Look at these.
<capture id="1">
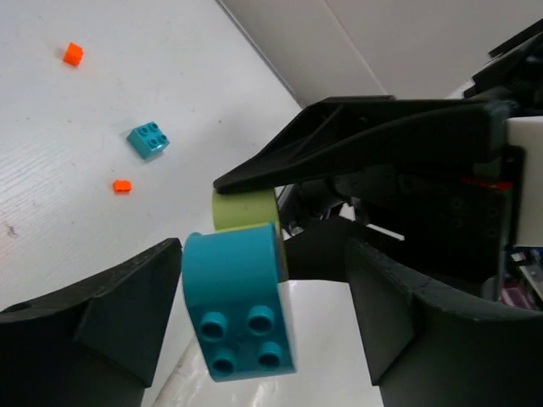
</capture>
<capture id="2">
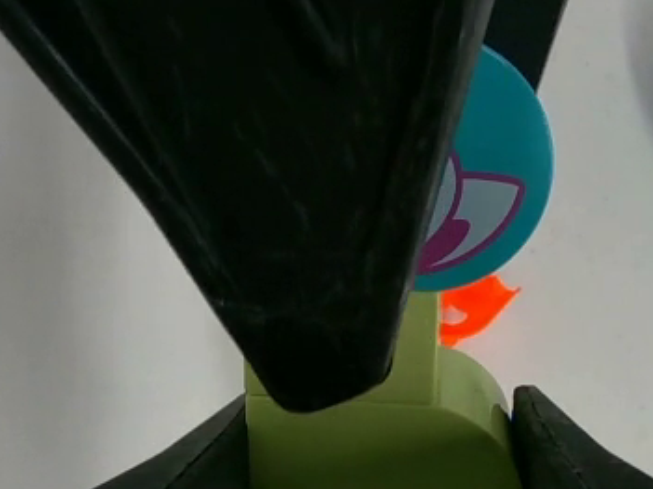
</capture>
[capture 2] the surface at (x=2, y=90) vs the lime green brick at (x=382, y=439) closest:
The lime green brick at (x=382, y=439)
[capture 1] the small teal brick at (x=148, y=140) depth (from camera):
36.8 cm
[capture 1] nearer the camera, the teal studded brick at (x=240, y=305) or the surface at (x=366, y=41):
The teal studded brick at (x=240, y=305)
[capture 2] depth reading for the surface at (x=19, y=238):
30.6 cm
